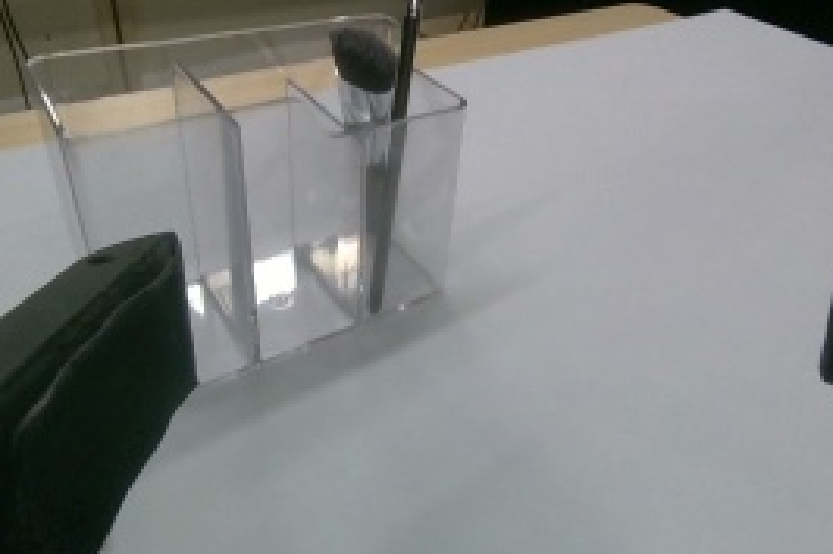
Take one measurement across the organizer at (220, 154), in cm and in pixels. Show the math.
Actual size ≈ 12.4 cm
Opposite edges: (80, 222), (456, 175)
Apparent size = √((456 − 80)² + (222 − 175)²) = 379 px
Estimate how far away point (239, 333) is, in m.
0.23
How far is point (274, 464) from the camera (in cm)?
20.9
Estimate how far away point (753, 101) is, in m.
0.49
